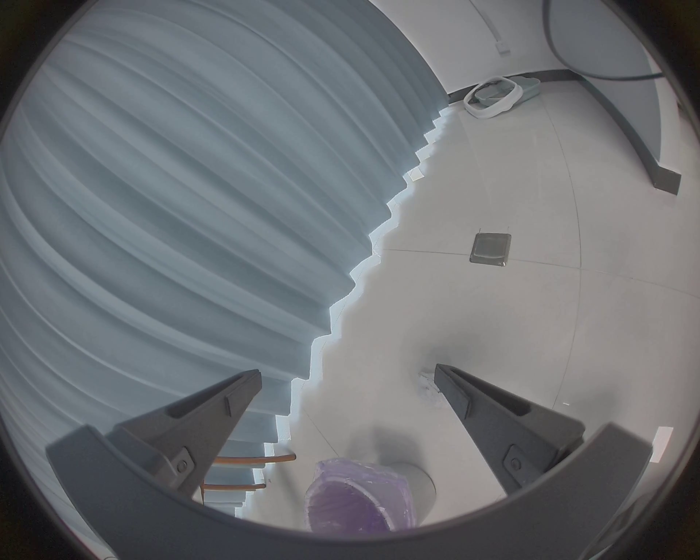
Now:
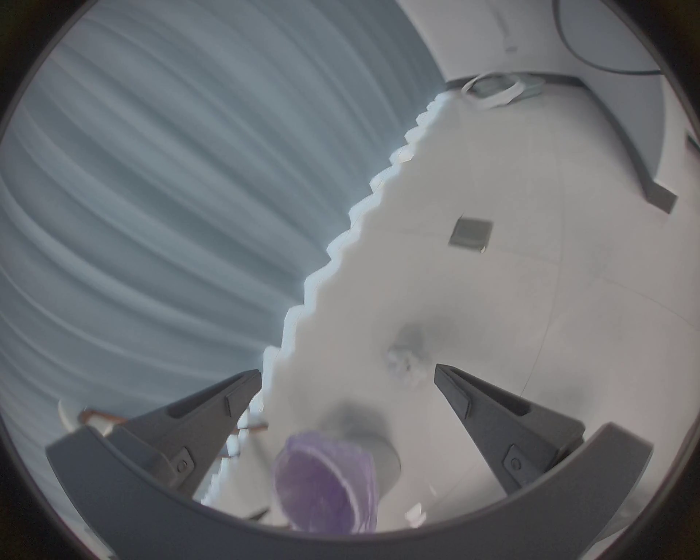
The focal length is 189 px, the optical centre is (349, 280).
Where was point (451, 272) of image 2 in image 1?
[476, 290]
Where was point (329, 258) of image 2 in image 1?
[354, 284]
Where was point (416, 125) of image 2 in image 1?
[426, 143]
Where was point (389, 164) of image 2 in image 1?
[405, 186]
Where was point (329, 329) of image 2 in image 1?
[357, 355]
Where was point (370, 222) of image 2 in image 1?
[390, 244]
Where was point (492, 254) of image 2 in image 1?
[512, 266]
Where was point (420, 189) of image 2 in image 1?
[435, 208]
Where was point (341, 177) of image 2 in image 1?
[357, 204]
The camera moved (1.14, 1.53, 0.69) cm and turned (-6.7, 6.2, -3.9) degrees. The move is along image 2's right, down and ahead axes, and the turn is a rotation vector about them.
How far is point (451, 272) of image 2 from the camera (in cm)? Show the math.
Same point in image 1: (476, 290)
Lens distortion: too large to triangulate
Estimated depth ≈ 50.2 cm
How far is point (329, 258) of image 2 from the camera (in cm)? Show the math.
Same point in image 1: (354, 284)
Lens distortion: small
With the camera's turn undone = (354, 284) rotated by (6.7, -6.2, 3.9) degrees = (334, 261)
Disparity in x = 334 - 329 = 5 px, too small to triangulate
Estimated depth ≈ 78.3 cm
